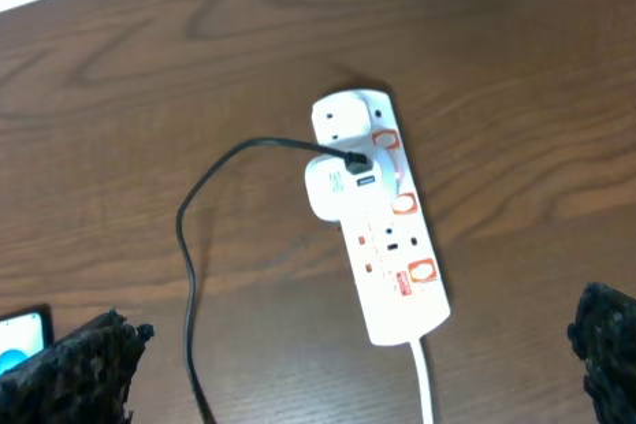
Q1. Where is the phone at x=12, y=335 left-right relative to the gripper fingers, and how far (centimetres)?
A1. It's 30.2 centimetres to the left.

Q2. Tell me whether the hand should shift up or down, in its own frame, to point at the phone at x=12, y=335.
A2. The gripper should go down.

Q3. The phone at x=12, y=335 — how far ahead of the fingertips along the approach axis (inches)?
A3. Close to 9.3 inches.

